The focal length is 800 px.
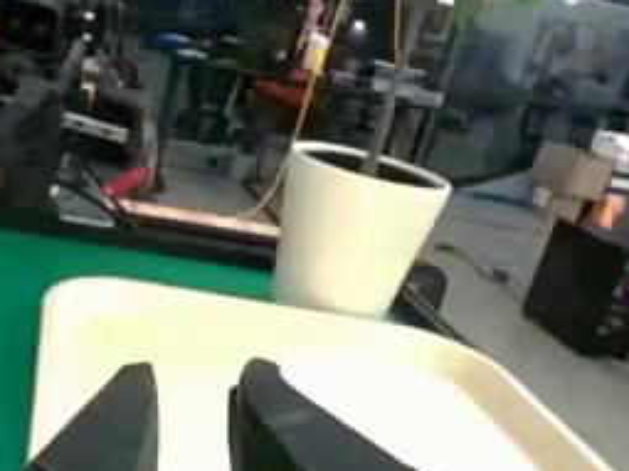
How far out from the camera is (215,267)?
78.3 centimetres

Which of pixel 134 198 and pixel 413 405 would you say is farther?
pixel 134 198

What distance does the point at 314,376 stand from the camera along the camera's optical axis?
59.2cm

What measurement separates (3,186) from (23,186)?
1.9cm

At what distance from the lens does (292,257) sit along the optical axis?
68.8 centimetres

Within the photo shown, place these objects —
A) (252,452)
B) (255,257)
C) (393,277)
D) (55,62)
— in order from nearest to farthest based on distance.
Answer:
(252,452)
(55,62)
(393,277)
(255,257)

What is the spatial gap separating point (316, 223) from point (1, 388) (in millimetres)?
298

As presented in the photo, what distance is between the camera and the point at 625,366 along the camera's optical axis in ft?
13.195

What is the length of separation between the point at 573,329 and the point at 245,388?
421.1 centimetres

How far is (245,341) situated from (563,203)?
503.8cm

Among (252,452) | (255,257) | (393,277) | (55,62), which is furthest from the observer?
(255,257)

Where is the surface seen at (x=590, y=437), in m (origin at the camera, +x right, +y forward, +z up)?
(0.965, 3.107, -0.733)

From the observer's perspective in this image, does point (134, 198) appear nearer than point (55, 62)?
No

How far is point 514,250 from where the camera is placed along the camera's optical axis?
5348mm

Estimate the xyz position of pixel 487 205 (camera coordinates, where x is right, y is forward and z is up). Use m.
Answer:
(1.125, 5.831, 0.191)

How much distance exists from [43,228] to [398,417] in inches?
14.96

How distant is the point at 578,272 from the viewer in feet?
13.557

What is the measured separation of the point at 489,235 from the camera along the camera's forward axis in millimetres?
5547

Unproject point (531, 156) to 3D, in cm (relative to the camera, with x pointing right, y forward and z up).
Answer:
(138.6, 576.8, 51.3)

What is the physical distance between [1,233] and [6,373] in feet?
0.886

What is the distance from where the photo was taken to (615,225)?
4.253 metres

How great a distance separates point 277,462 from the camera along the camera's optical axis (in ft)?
0.261

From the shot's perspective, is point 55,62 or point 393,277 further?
point 393,277
